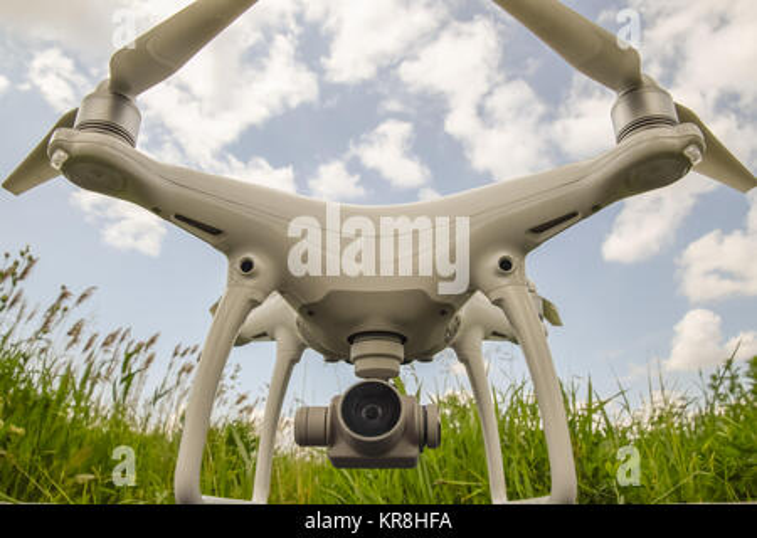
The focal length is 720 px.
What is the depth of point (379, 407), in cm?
34.0
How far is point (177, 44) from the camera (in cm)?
34.3
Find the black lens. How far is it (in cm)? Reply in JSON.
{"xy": [370, 409], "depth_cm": 34.0}
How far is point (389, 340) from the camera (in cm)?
36.6
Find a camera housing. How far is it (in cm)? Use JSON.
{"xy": [370, 427], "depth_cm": 33.6}
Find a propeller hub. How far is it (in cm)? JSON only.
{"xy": [643, 110], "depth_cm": 34.5}
